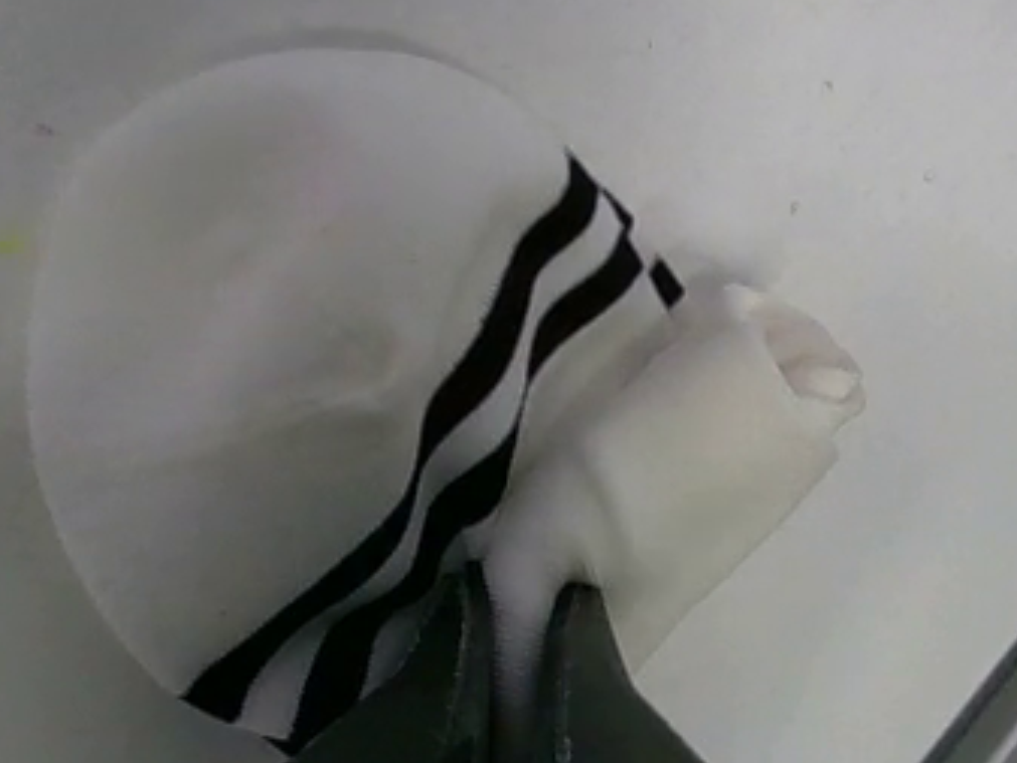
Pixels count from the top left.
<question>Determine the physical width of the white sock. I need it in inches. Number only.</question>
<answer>3.4</answer>
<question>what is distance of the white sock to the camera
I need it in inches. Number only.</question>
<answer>5.2</answer>
